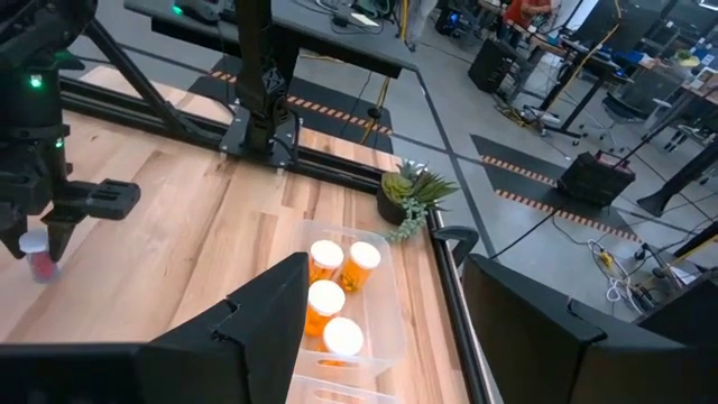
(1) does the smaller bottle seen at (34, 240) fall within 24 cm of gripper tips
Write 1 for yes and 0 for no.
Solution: 0
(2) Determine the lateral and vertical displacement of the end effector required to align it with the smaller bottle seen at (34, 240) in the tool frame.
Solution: 33.9 cm to the left and 10.8 cm down
